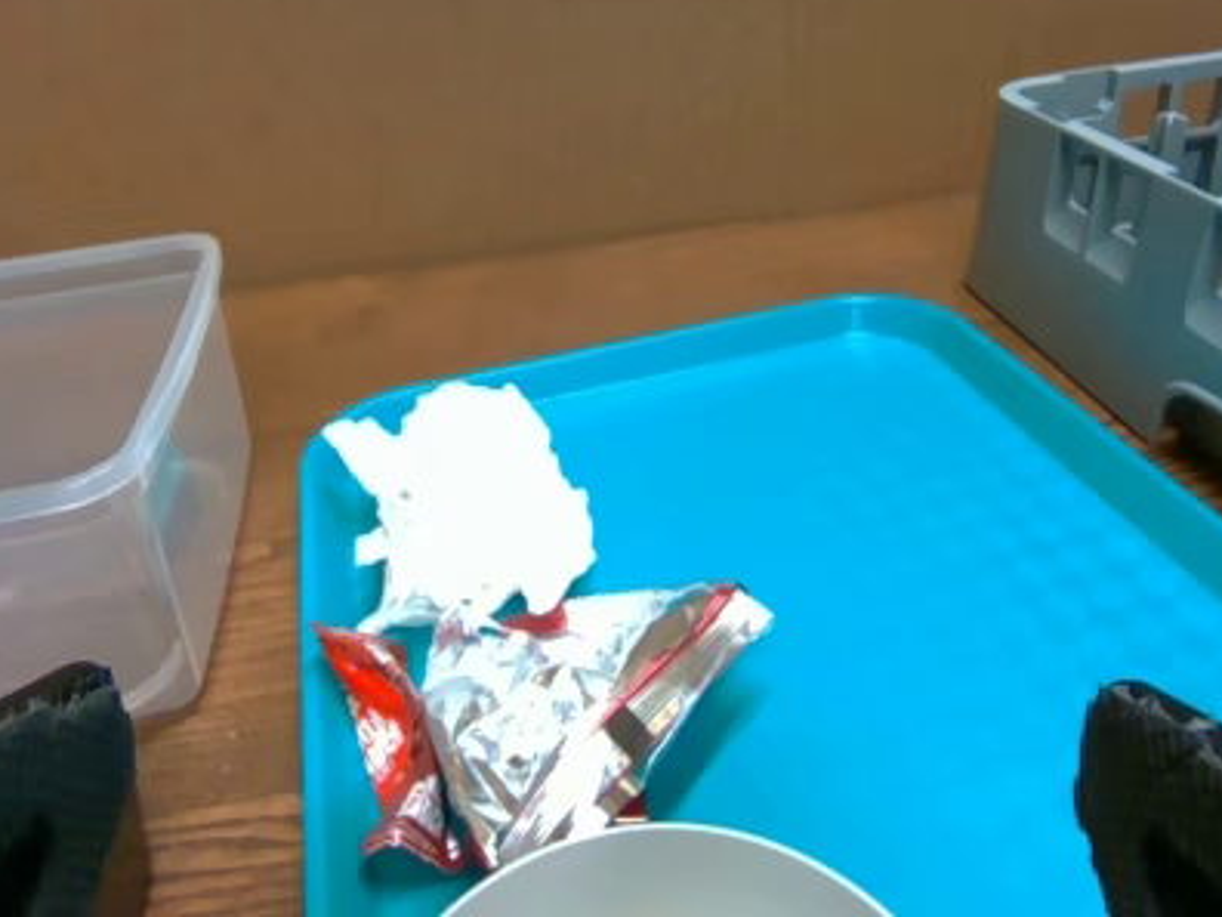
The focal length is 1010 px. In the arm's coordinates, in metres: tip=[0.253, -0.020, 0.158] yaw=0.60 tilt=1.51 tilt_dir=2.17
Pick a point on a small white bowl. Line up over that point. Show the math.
Small white bowl: at (643, 869)
Spot straight below the gripper: below the image
Gap right in the image: about -0.001 m
Gap up in the image: about 0.069 m
Image right, in the arm's axes = (cos(yaw), sin(yaw)) = (cos(0.60), sin(0.60)) = (0.825, 0.565)
Image up, in the arm's axes = (-sin(yaw), cos(yaw)) = (-0.565, 0.825)
Move = gap right * image right + gap up * image up = -0.001 * (0.825, 0.565) + 0.069 * (-0.565, 0.825) = (-0.040, 0.056) m
Target = tip + move = (0.253, -0.020) + (-0.040, 0.056) = (0.213, 0.036) m
Distance to move = sqrt((-0.040)^2 + 0.056^2) = 0.069 m
Lined up already (within 0.02 m)? 0.069 >= 0.02, so no
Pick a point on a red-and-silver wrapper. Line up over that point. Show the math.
Red-and-silver wrapper: at (560, 690)
Spot straight below the gripper: below the image
Gap right in the image: about -0.023 m
Gap up in the image: about 0.131 m
Image right, in the arm's axes = (cos(yaw), sin(yaw)) = (cos(0.60), sin(0.60)) = (0.825, 0.565)
Image up, in the arm's axes = (-sin(yaw), cos(yaw)) = (-0.565, 0.825)
Move = gap right * image right + gap up * image up = -0.023 * (0.825, 0.565) + 0.131 * (-0.565, 0.825) = (-0.093, 0.095) m
Target = tip + move = (0.253, -0.020) + (-0.093, 0.095) = (0.160, 0.075) m
Distance to move = sqrt((-0.093)^2 + 0.095^2) = 0.133 m
Lined up already (within 0.02 m)? 0.133 >= 0.02, so no
